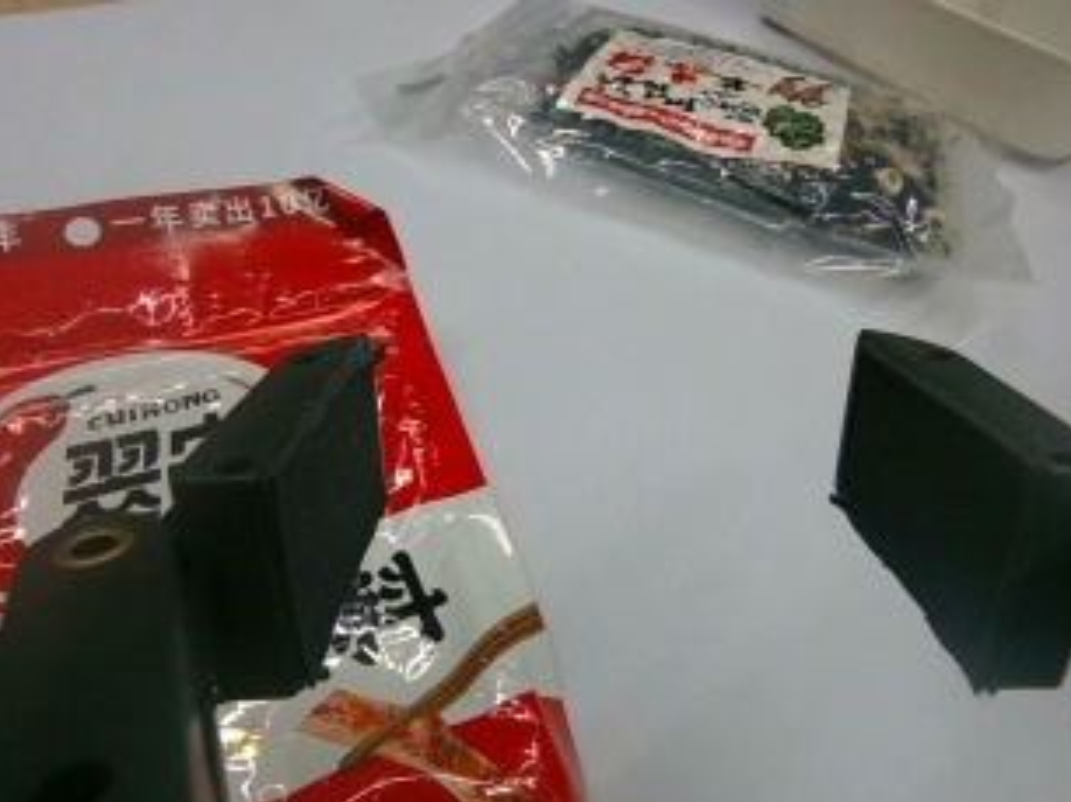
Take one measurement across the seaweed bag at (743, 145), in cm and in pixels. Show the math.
True size: about 26.9 cm
Edge pixels: (457, 51), (1008, 233)
Apparent size = sqrt((1008 - 457)^2 + (233 - 51)^2) = 580 px
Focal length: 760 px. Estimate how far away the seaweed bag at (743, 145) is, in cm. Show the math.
Depth = focal length * true size / apparent size = 760 * 26.9 / 580 = 35.2 cm
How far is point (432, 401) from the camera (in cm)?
20.9
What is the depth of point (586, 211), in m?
0.306
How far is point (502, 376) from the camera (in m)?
0.236
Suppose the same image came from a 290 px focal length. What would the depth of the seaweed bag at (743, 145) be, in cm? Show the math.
Depth = focal length * true size / apparent size = 290 * 26.9 / 580 = 13.4 cm
